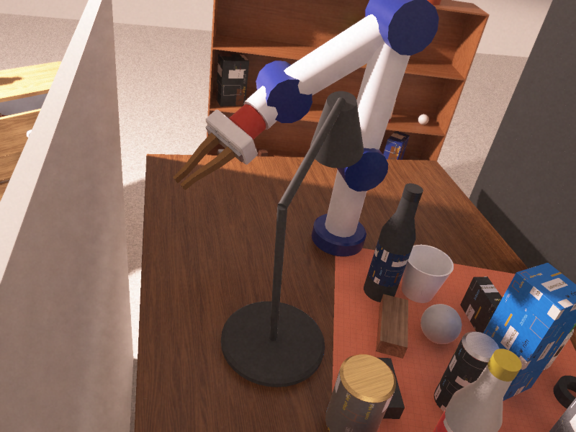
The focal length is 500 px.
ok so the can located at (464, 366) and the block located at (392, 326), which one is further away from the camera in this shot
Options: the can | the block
the block
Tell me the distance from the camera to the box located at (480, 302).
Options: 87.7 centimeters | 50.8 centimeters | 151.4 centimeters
87.7 centimeters
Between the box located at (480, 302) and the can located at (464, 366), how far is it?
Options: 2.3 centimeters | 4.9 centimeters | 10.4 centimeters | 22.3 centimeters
22.3 centimeters
